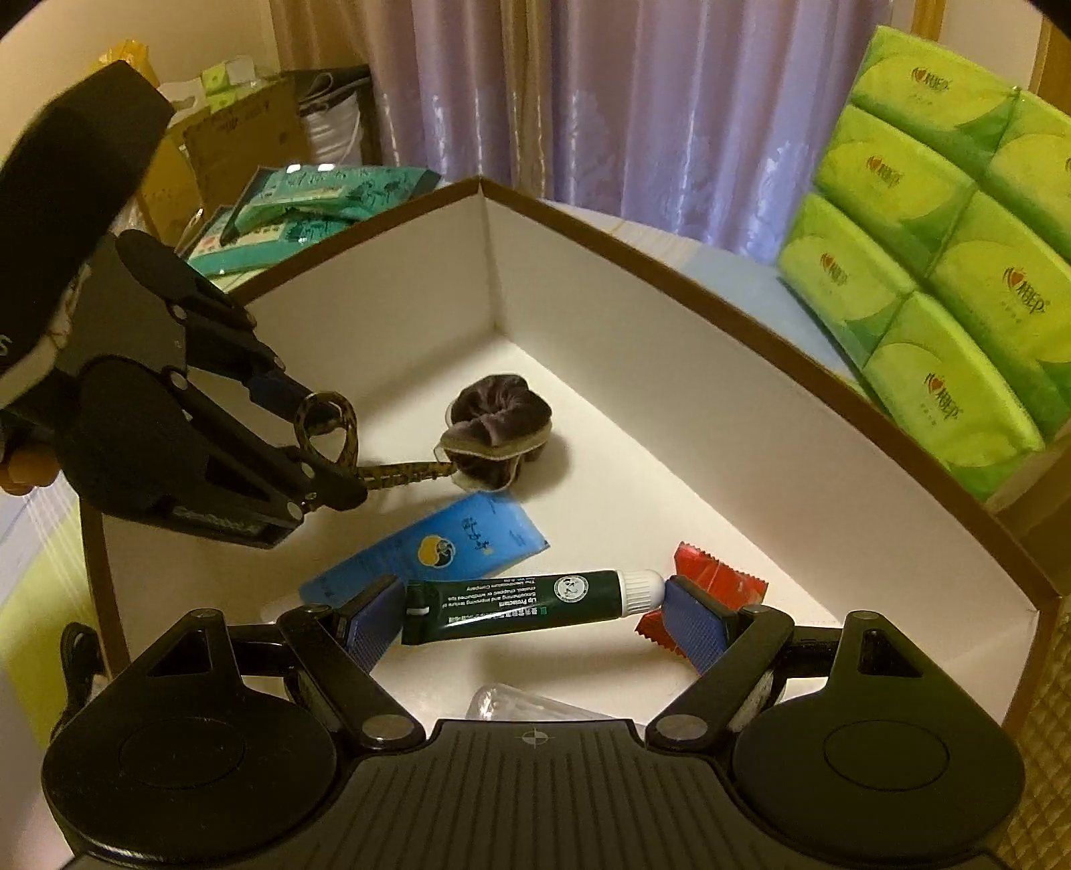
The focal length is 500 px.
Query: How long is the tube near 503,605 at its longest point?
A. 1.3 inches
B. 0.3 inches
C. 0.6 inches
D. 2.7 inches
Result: D. 2.7 inches
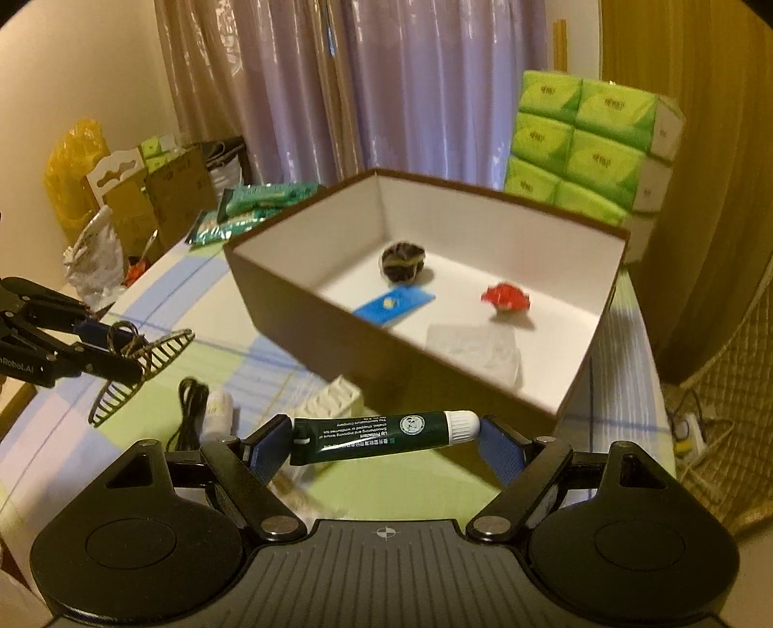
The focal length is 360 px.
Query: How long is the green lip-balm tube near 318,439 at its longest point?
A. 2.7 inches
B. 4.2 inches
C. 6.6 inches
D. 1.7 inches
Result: A. 2.7 inches
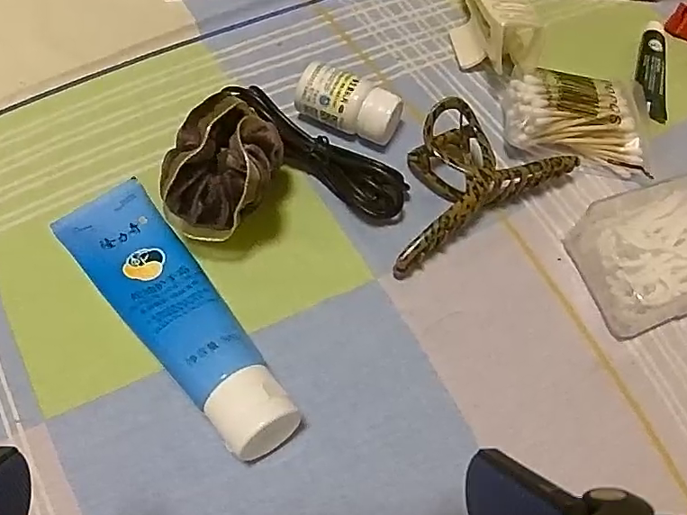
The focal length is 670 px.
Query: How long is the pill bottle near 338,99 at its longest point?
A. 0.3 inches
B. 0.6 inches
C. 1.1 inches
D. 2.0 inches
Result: D. 2.0 inches
